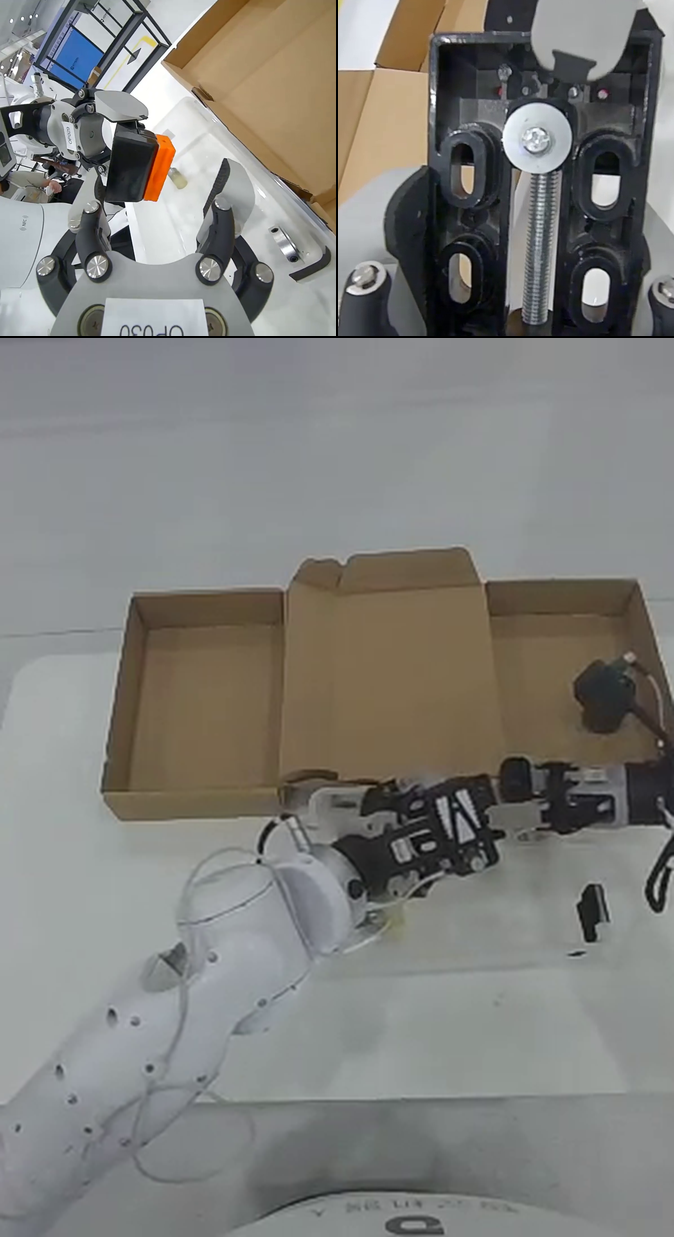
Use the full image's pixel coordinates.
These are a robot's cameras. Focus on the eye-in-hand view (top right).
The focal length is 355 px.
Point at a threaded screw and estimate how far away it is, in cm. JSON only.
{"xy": [536, 244], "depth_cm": 10.1}
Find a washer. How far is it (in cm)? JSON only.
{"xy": [536, 141], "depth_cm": 9.6}
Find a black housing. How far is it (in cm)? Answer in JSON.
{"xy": [466, 214], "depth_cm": 10.6}
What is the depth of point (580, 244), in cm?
10.4
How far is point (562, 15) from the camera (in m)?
0.083
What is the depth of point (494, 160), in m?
0.104
